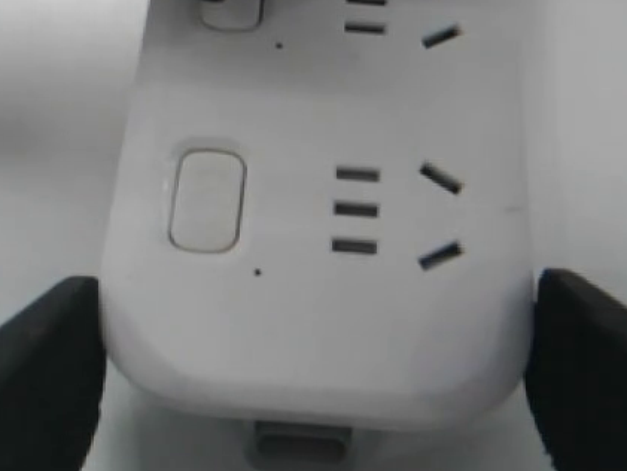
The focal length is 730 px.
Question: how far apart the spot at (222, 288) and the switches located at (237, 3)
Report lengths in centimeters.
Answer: 4.7 centimetres

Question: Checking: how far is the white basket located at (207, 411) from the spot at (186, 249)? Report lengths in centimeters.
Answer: no white basket visible

